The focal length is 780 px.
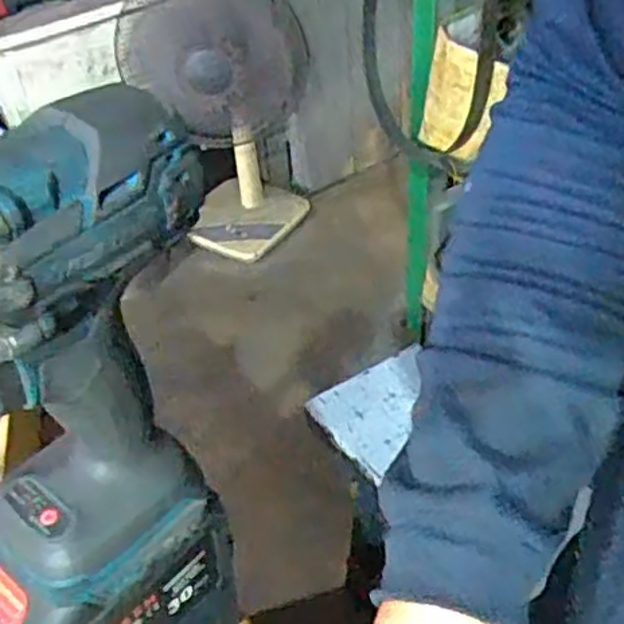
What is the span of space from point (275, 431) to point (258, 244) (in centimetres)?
61.4

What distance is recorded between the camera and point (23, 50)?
1.767 meters

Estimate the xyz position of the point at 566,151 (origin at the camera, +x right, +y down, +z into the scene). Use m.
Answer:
(0.101, -0.064, 0.312)

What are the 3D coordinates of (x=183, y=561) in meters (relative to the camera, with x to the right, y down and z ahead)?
(-0.063, 0.122, 0.379)

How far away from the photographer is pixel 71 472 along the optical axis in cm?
34.5

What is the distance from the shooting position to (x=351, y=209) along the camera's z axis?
2.118m

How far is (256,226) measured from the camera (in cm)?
213.4

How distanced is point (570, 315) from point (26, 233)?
19.9cm

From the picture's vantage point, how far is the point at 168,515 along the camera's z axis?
355 mm

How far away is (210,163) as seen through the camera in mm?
1936

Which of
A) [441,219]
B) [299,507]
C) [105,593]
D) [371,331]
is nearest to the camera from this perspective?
[105,593]

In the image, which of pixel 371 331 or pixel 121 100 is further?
pixel 371 331

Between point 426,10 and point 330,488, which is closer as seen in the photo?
point 426,10

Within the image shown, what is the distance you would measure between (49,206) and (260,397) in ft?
4.982

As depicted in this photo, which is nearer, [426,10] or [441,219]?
[426,10]

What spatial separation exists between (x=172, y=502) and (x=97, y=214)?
157 mm

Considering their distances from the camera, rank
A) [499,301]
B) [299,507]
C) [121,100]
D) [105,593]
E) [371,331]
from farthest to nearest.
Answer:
[371,331] → [299,507] → [105,593] → [499,301] → [121,100]

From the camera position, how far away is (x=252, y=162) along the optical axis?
2063mm

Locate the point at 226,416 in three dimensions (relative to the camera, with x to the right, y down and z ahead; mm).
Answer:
(-186, 227, 1685)

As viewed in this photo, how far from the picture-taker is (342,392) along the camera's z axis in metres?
1.102

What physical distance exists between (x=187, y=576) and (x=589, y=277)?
0.789 ft

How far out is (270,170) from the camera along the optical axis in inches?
86.62

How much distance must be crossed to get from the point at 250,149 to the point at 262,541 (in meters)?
1.036
